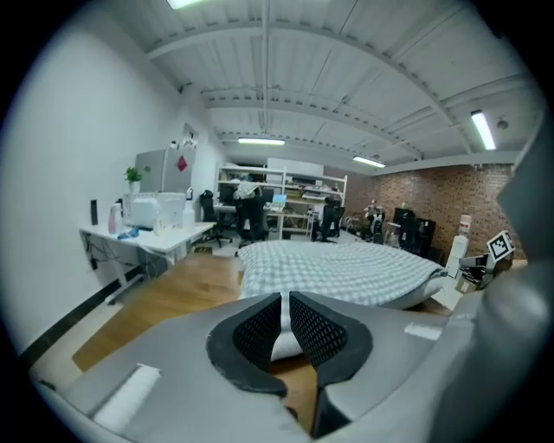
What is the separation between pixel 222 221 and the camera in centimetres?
249.6

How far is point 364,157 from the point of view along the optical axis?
3.624 metres

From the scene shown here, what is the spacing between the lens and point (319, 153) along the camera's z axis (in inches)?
153.65

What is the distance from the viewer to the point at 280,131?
10.031ft

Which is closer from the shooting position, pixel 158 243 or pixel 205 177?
pixel 158 243

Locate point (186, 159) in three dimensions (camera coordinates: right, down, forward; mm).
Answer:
(-1136, -802, 1297)

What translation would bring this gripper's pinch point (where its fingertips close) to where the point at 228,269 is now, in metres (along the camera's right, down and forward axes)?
(-0.214, 0.126, 0.377)

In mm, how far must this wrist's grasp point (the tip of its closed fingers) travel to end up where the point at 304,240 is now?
3292

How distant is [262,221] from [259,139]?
2.135 meters

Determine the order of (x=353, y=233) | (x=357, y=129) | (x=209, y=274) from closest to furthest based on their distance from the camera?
(x=209, y=274), (x=357, y=129), (x=353, y=233)

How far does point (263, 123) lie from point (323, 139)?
1702mm

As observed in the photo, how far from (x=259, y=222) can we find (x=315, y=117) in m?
2.284

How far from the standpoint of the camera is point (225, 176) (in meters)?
3.434

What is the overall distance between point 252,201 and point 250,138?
6.458 ft

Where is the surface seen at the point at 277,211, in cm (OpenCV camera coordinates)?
(-4.4, -29.6, 286.2)

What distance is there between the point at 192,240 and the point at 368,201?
5.872 meters

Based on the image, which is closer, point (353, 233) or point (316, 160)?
point (316, 160)

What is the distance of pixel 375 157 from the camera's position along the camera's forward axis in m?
2.844

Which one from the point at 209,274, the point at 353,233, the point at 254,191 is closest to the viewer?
the point at 209,274

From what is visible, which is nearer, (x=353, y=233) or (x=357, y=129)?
(x=357, y=129)

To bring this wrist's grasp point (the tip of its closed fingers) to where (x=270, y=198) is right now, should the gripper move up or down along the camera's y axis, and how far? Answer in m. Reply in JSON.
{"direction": "up", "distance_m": 0.712}

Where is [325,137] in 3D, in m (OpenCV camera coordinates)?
(1.236, -2.387, 3.032)

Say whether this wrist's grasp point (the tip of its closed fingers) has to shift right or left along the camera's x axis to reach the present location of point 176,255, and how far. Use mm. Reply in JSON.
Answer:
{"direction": "left", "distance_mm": 711}

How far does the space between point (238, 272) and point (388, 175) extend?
17.662 ft

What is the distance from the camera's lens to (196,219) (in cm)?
229.6

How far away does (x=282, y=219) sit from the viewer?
9.118 feet

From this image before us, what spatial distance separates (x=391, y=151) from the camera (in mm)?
2777
